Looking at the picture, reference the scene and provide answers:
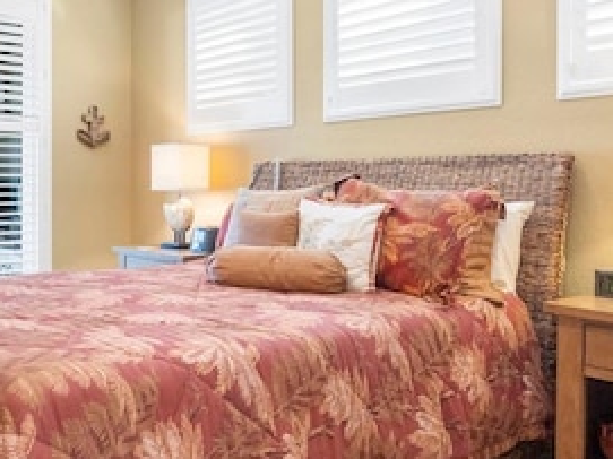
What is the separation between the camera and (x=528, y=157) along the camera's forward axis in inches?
117

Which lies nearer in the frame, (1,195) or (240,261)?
(240,261)

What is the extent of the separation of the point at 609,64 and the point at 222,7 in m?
2.30

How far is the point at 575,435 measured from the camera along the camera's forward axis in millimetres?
2443

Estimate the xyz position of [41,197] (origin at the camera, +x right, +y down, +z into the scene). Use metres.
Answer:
(-1.85, -0.22, 4.47)

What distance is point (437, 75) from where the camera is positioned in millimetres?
3278

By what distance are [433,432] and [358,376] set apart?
0.35 m

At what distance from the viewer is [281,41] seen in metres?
3.88

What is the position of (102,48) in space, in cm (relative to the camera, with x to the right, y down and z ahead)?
(-152, -136, 479)

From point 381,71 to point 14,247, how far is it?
2.66 metres

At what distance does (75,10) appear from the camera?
460 centimetres

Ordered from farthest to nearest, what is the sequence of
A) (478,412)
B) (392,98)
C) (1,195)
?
(1,195), (392,98), (478,412)

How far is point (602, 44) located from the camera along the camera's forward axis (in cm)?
284

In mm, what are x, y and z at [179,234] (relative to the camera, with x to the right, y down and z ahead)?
(-805, 28, 4178)

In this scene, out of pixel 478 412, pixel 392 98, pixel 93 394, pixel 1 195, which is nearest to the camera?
pixel 93 394

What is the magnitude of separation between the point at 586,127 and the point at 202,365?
77.9 inches

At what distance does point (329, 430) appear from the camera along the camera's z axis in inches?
72.5

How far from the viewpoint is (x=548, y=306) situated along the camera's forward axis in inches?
97.3

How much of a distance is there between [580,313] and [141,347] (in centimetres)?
147

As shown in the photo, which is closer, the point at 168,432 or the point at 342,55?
the point at 168,432

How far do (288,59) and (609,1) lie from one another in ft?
5.32

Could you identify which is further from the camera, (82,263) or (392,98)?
(82,263)

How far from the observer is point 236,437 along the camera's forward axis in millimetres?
1610
